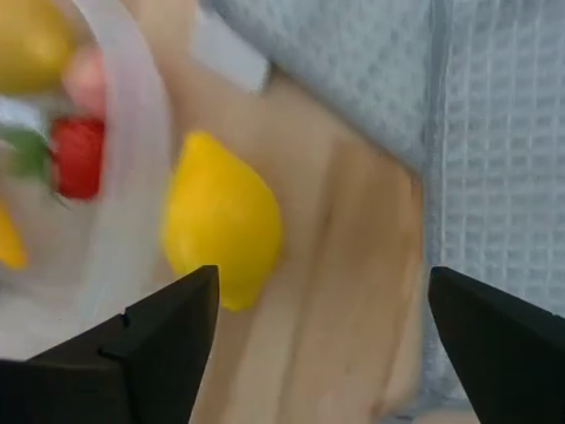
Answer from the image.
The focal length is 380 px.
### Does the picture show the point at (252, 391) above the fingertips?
No.

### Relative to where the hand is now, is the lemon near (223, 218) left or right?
Left.

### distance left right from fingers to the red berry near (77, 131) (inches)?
Left 3.4 in.

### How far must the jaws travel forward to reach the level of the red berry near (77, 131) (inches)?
~1.6 in.

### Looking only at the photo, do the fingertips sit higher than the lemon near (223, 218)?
No.

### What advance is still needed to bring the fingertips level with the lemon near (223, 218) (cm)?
~1.8 cm.

